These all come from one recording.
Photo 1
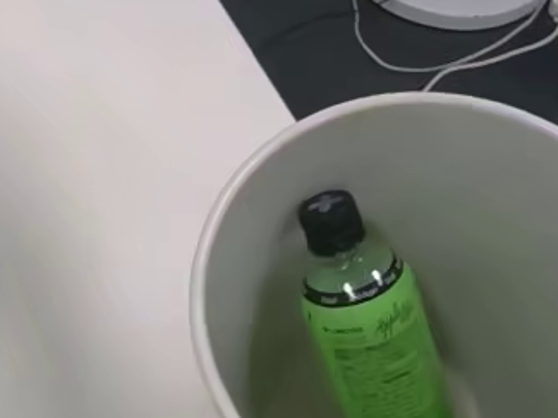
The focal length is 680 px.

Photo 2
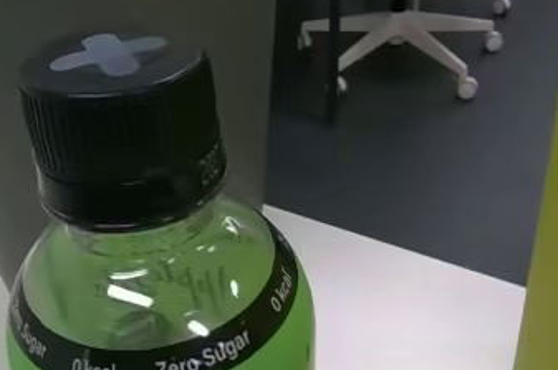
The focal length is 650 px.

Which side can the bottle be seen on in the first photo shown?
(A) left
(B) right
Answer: B
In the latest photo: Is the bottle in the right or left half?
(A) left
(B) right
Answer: A
